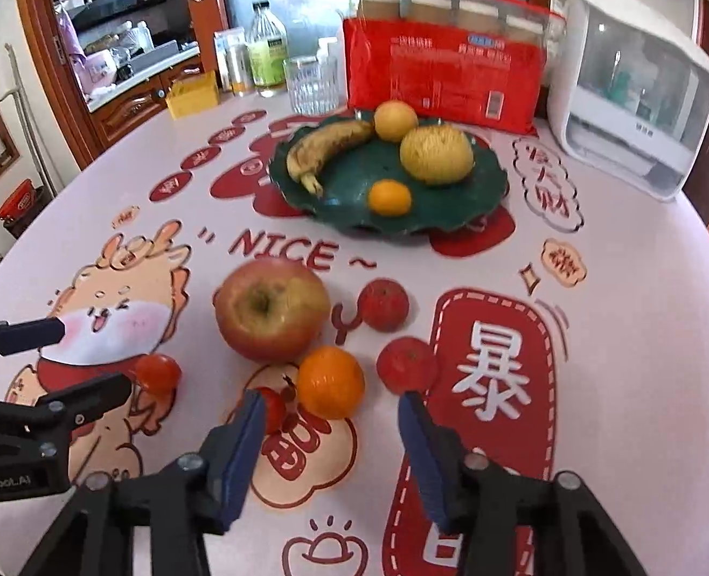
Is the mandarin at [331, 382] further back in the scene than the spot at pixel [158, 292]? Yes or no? no
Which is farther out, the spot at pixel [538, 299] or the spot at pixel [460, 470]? spot at pixel [538, 299]
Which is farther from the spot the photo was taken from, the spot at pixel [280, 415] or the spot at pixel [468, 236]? spot at pixel [468, 236]
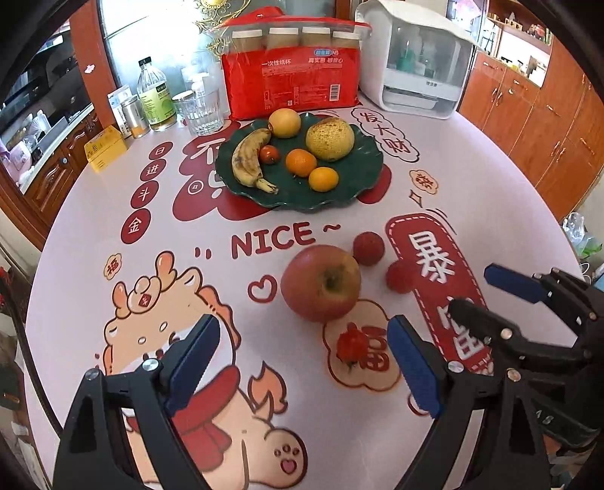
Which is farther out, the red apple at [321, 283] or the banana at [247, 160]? banana
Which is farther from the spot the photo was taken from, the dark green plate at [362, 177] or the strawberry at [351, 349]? dark green plate
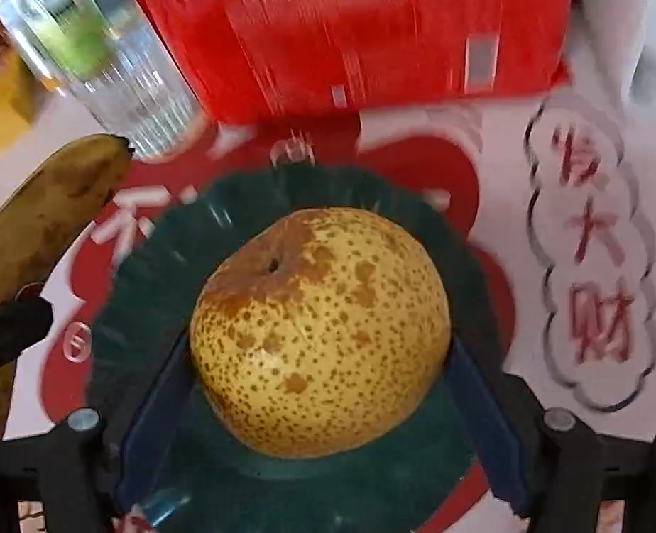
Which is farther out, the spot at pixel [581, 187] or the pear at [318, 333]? spot at pixel [581, 187]
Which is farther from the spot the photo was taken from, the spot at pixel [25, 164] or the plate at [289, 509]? spot at pixel [25, 164]
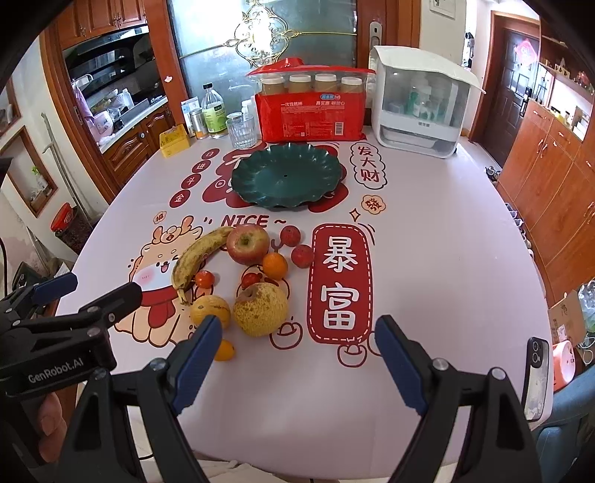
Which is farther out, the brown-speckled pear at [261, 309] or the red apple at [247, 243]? red apple
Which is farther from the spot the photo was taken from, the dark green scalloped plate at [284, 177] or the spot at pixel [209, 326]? dark green scalloped plate at [284, 177]
